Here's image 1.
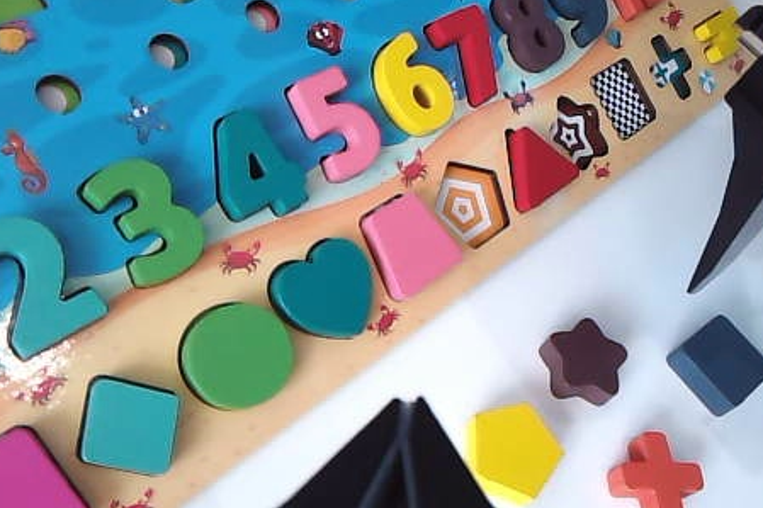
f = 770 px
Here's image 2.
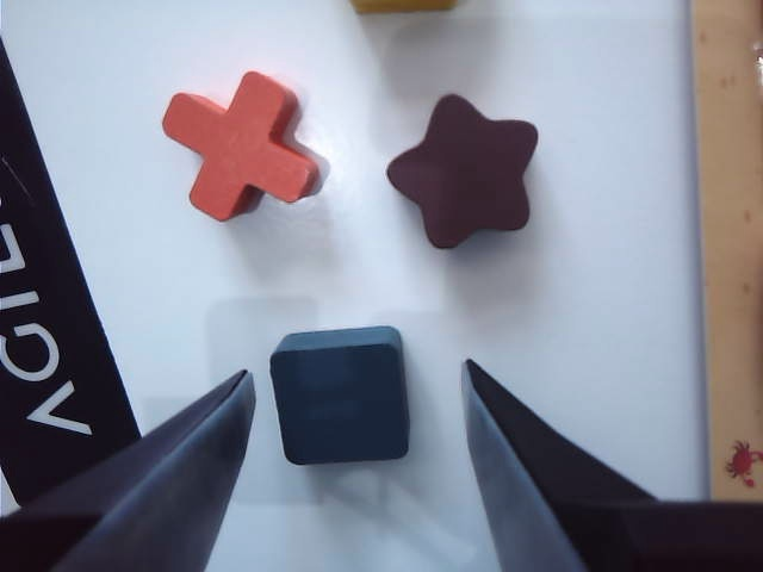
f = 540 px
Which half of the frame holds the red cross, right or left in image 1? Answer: right
